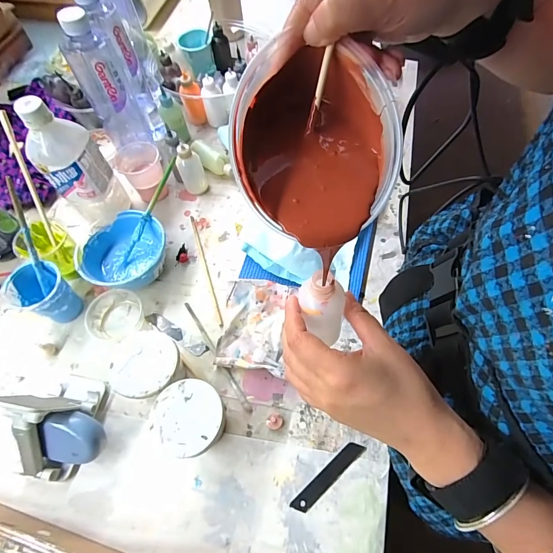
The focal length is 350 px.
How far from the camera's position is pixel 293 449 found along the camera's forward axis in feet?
1.331

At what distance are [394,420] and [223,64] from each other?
73.4cm

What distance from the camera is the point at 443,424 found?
0.219 metres

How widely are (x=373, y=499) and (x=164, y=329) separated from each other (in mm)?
323

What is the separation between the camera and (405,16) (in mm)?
192

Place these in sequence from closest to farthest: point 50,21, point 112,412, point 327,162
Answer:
point 327,162, point 112,412, point 50,21

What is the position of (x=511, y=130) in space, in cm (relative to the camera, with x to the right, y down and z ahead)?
(39.4, -24.5, 56.3)

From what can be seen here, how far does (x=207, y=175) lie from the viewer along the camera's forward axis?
610 mm

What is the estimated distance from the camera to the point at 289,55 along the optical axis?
0.704ft

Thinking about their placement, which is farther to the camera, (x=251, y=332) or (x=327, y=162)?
(x=251, y=332)

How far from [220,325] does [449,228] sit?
305 millimetres

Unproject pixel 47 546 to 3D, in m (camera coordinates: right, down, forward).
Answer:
(-0.211, 0.250, 0.342)

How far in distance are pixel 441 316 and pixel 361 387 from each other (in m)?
0.119

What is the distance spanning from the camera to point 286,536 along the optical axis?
1.208 feet

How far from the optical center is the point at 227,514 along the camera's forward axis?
0.384 metres

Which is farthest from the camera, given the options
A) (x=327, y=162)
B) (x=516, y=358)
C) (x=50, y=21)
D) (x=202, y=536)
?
(x=50, y=21)

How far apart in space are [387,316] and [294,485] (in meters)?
0.212

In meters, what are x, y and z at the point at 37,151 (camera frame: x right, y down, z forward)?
(-0.283, -0.149, 0.432)

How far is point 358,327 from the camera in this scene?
26.1cm

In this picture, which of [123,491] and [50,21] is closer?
[123,491]

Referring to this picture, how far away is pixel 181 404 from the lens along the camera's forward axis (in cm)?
36.7

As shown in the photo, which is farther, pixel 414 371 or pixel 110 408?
pixel 110 408

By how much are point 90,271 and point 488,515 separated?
491mm
